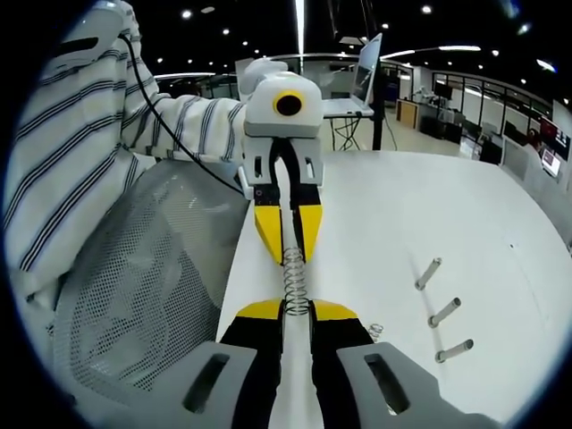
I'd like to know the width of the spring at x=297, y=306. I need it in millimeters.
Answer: I'd say 16 mm.
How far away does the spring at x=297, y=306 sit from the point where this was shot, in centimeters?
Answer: About 11.5 cm from the camera.
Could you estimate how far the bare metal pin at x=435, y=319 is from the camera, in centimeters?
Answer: Roughly 15.3 cm.
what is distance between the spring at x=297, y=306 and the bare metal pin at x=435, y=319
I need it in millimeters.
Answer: About 182 mm apart.
